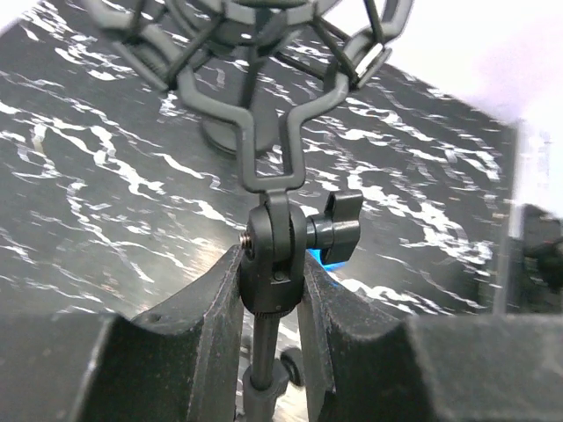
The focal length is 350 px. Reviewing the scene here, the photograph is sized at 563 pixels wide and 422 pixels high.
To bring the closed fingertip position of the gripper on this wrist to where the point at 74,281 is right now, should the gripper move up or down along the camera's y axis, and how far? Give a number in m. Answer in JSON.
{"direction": "down", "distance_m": 0.049}

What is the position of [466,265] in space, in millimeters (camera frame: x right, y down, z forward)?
(254, 69, 454)

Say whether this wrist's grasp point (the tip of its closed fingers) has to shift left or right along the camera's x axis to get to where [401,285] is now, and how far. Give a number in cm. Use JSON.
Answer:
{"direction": "right", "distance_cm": 15.7}

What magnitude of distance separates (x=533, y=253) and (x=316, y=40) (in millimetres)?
454

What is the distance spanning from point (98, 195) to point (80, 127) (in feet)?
0.31

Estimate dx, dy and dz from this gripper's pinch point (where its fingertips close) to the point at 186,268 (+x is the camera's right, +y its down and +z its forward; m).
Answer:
(-0.093, 0.041, 0.220)

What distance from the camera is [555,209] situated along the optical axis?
537 mm

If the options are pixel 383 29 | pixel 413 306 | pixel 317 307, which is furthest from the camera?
pixel 413 306

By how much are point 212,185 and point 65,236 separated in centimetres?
16.5

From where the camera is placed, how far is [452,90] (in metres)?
0.59

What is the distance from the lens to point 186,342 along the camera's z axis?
0.161ft

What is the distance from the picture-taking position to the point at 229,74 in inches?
19.28

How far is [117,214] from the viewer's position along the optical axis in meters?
0.38

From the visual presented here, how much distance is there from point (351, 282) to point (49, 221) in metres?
0.34

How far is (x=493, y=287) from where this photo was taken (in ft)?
1.48

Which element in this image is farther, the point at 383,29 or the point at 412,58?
the point at 412,58

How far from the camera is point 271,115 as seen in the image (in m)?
0.46

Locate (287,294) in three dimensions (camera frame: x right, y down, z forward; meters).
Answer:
(0.004, 0.026, 0.114)

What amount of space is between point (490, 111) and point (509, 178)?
141 millimetres

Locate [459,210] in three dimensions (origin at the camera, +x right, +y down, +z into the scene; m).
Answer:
(0.263, -0.005, 0.488)

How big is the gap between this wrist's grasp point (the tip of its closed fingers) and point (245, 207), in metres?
0.27

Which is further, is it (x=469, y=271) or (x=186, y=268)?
(x=469, y=271)

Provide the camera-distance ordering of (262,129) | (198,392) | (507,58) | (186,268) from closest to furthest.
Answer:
(198,392)
(186,268)
(262,129)
(507,58)

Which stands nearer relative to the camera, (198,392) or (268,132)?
(198,392)

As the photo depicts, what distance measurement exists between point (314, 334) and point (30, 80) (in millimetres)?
491

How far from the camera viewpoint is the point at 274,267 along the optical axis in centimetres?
11.1

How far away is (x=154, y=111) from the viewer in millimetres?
438
